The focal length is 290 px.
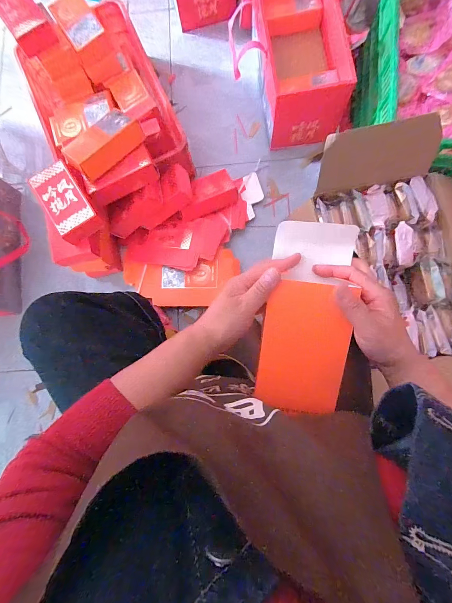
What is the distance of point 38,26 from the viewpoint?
0.74m

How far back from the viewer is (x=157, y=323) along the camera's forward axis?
65.4 cm

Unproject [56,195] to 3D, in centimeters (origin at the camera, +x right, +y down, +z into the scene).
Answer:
(-37.8, -23.7, 63.8)

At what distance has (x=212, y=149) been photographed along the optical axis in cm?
92.7

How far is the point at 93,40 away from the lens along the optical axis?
2.558 feet

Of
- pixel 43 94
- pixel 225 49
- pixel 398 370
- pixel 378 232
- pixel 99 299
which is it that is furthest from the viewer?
pixel 225 49

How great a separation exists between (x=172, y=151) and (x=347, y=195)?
439 mm

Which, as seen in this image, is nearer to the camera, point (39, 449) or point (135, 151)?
point (39, 449)

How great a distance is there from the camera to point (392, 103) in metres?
0.63

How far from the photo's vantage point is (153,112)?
72.8 cm

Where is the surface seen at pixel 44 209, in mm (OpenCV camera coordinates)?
(-400, -204, 632)

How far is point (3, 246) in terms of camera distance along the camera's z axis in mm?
819

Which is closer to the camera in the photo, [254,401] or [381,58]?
[254,401]

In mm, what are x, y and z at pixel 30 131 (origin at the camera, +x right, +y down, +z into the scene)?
(-711, -615, 1036)

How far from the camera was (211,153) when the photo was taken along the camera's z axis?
0.93 metres

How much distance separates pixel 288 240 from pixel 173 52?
102.4 cm

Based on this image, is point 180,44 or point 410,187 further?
point 180,44

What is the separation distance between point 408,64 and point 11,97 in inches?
48.70

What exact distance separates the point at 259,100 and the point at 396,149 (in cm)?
51.0

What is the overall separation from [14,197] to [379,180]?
3.359 ft

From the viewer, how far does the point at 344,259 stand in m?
0.34

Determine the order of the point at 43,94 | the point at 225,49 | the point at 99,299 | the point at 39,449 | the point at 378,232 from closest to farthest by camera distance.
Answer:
the point at 39,449 < the point at 99,299 < the point at 378,232 < the point at 43,94 < the point at 225,49

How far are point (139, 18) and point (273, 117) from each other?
67.5 cm
